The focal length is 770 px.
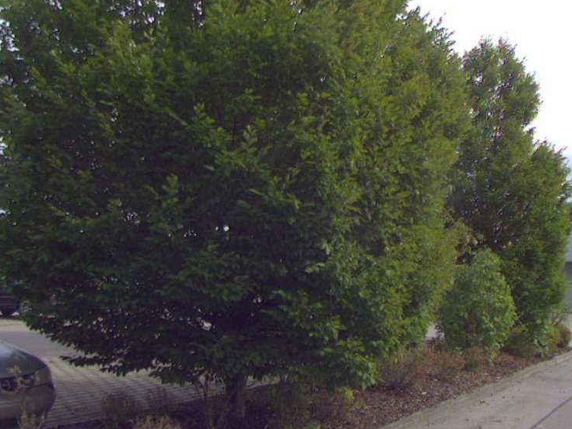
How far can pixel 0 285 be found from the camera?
6339 mm

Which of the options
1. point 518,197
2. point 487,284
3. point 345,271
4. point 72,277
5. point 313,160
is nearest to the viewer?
point 313,160

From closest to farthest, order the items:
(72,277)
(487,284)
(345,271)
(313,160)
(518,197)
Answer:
(313,160) → (72,277) → (345,271) → (487,284) → (518,197)

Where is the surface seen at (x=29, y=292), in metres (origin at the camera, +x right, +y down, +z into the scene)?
(-2.19, 0.64, 6.37)

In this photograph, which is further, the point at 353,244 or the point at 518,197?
the point at 518,197

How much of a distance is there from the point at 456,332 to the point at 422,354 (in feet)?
4.31

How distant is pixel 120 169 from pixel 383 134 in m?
1.95

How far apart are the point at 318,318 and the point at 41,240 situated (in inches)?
81.6

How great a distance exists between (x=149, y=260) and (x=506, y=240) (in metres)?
10.4

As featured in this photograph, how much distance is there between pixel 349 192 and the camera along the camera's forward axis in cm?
520

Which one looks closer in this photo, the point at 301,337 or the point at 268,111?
the point at 268,111

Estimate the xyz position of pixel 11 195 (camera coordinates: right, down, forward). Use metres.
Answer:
(-2.26, -0.15, 6.16)

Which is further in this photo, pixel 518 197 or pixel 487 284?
pixel 518 197

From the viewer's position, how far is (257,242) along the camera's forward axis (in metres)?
5.36

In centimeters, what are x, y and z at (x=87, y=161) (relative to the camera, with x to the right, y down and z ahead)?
(-143, -37, 546)

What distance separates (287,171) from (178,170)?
2.61ft

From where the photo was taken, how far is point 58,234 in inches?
204

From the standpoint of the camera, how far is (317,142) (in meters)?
5.12

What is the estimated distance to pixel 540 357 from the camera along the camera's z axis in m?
14.5

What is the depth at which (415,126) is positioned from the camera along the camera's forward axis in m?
6.24

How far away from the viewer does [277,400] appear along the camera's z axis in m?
7.49

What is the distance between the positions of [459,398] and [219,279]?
5.06 metres

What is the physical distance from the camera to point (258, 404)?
771cm
